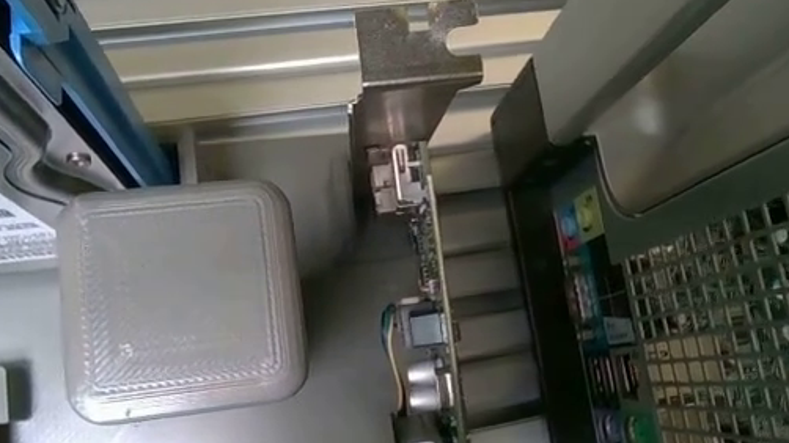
> What's the depth to the gpu? Reply in plain English.
Its depth is about 13.2 cm.
> Quick check: width of the grey square block? Reply in plain English.
2.9 cm wide.
> Next, the distance between the silver end bracket seen at column 409, row 60 and the grey square block seen at column 181, row 296. Reply in plain English.
Around 5.2 cm, point to point.
> depth from camera for the silver end bracket
Reply in plain English.
Somewhere near 9.9 cm.
> The grey square block — depth? Reply in plain English.
About 7.6 cm from the camera.
